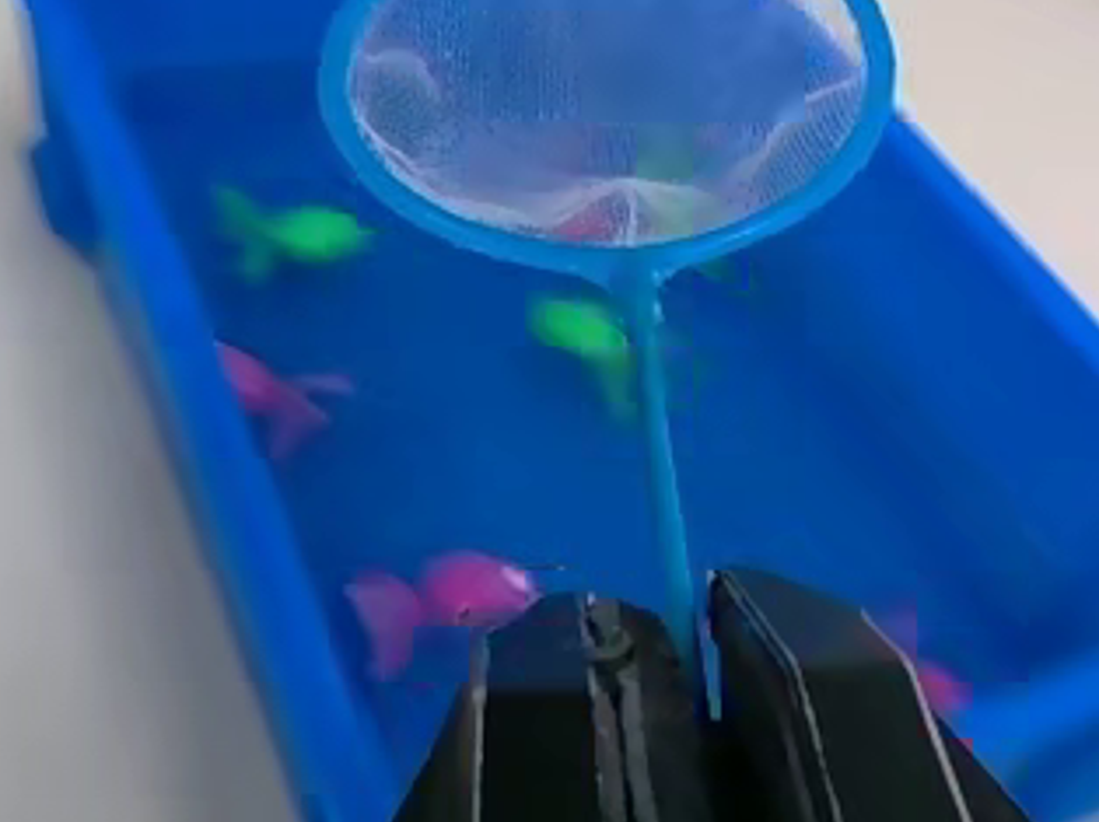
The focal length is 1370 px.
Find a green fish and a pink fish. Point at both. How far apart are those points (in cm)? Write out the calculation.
Green fish: pixel (313, 250), depth ≈ 34.4 cm
Pink fish: pixel (467, 592), depth ≈ 28.6 cm
Offset across the image ≈ 9.3 cm
Depth offset = 34.4 − 28.6 = 5.8 cm
Distance = √(offset across the image² + depth offset²) = √(9.3² + 5.8²) = 11.0 cm
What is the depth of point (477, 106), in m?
0.174
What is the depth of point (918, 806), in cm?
6.6
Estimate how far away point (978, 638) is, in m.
0.309
